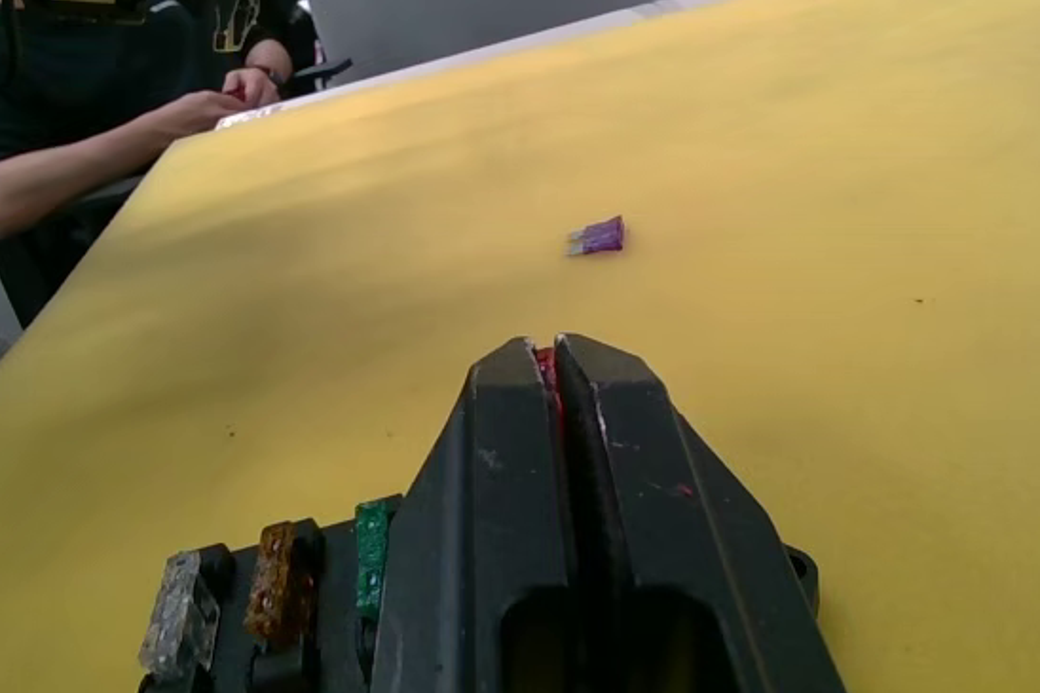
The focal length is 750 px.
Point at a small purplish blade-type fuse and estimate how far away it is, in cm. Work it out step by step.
Pixel: (179, 642)
Edges: (168, 681), (200, 576)
Size in the image = sqrt((200 - 168)^2 + (681 - 576)^2) = 110 px
Actual size ≈ 1.6 cm
Depth = focal length * actual size / size in the image = 750 * 1.6 / 110 = 10.9 cm
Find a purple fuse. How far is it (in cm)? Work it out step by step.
Pixel: (600, 238)
Edges: (568, 240), (623, 232)
Size in the image = sqrt((623 - 568)^2 + (240 - 232)^2) = 56 px
Actual size ≈ 1.8 cm
Depth = focal length * actual size / size in the image = 750 * 1.8 / 56 = 24.1 cm
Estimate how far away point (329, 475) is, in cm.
16.5
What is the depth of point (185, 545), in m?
0.16
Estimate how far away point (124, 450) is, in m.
0.19
